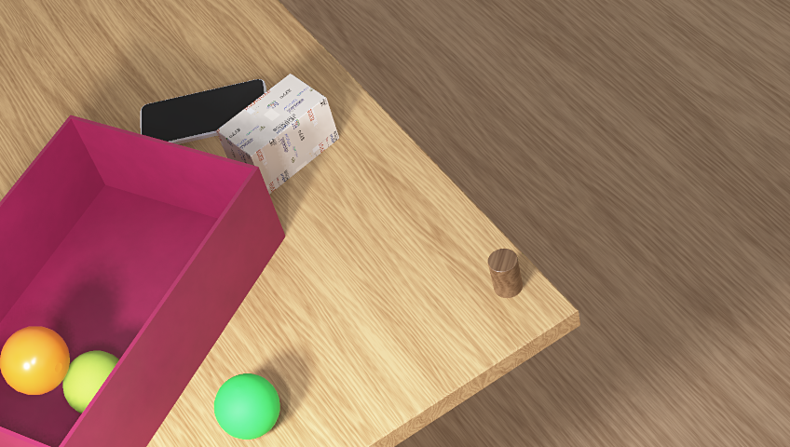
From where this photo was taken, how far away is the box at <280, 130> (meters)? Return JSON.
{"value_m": 1.68}
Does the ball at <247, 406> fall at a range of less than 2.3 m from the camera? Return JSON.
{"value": true}
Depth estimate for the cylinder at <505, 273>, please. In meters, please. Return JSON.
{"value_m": 1.53}
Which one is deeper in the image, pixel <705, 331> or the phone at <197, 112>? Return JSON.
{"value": "pixel <705, 331>"}
